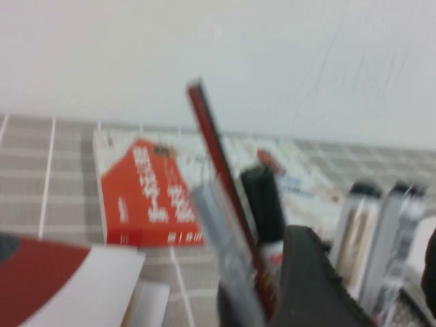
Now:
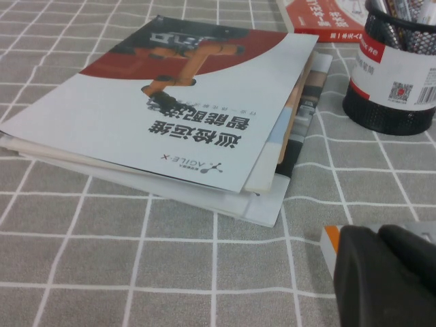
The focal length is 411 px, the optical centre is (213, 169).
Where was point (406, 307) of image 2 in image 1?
on the gripper
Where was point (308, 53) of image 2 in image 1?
[123, 306]
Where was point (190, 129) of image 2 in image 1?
out of view
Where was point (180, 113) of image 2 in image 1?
out of view
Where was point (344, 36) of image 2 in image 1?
[188, 237]
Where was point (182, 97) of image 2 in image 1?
out of view
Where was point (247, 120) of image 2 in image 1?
out of view
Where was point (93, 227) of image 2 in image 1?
out of view
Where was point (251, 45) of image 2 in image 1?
[13, 285]
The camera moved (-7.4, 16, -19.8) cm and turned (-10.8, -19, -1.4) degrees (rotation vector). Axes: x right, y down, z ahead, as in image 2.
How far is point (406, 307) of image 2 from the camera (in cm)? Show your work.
Same point in image 1: it moves with the camera, so can't triangulate
Depth by eye ~ 7.0 cm
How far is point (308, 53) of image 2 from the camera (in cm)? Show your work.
Same point in image 1: (123, 306)
Lens distortion: small
Without the rotation = (123, 306) rotated by (10.8, 19, 1.4) degrees = (260, 221)
Shift in y = 221 - 53 = 168 px
Pixels from centre = 221 - 169 = 52 px
Depth = (focal length * move down - pixels from centre * move ahead) / shift = (411 * 16 - 52 * (-19.8)) / 168 = (6576 - (-1029.6)) / 168 = 7605.6 / 168 = 45.3 cm
